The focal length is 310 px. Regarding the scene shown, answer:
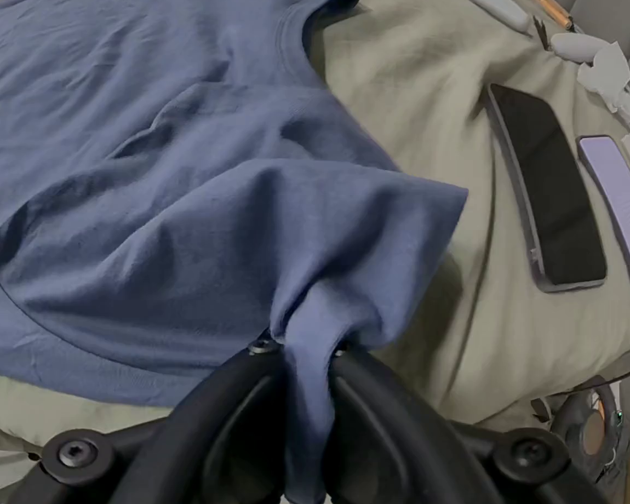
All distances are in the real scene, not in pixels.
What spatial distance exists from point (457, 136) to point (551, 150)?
8.8 cm

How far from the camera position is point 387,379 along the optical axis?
7.5 centimetres

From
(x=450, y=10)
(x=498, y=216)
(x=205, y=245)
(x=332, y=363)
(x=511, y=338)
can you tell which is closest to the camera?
(x=332, y=363)

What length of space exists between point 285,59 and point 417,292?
0.528ft

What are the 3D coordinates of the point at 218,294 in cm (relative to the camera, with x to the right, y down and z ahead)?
(-3.7, 1.7, 11.7)

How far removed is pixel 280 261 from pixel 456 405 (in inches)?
4.25

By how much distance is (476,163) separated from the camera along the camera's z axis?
0.559 feet

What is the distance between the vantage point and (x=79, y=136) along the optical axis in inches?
5.87

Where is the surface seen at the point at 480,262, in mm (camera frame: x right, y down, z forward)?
(87, 8, 151)

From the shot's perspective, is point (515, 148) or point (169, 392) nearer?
point (169, 392)

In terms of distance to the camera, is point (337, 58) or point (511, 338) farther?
point (337, 58)

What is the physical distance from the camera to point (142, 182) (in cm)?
14.2

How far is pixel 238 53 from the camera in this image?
0.597 ft

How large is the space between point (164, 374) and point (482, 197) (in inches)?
7.38

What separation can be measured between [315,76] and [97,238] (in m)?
0.153

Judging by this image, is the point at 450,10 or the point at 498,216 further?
the point at 450,10

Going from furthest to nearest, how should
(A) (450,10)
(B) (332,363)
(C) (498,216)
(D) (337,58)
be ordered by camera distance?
1. (A) (450,10)
2. (D) (337,58)
3. (C) (498,216)
4. (B) (332,363)

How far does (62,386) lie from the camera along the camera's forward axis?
0.359 ft

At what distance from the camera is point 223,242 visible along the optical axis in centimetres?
11.0

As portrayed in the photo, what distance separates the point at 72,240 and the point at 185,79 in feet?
0.413

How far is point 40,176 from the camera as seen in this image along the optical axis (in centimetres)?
13.4

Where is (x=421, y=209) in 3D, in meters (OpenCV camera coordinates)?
(0.037, -0.014, 0.103)

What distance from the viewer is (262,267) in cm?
11.6
